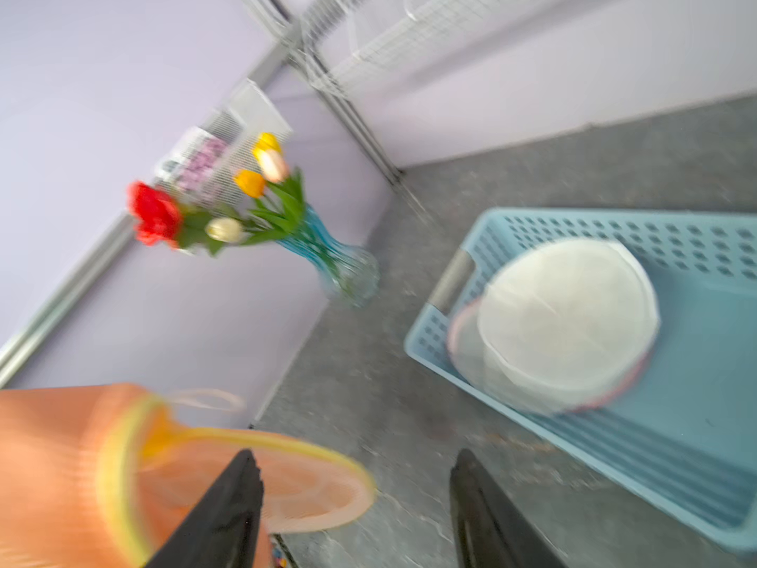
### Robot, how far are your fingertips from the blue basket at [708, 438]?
~334 mm

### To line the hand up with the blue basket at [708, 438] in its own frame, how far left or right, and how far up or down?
right 273 mm, then down 142 mm

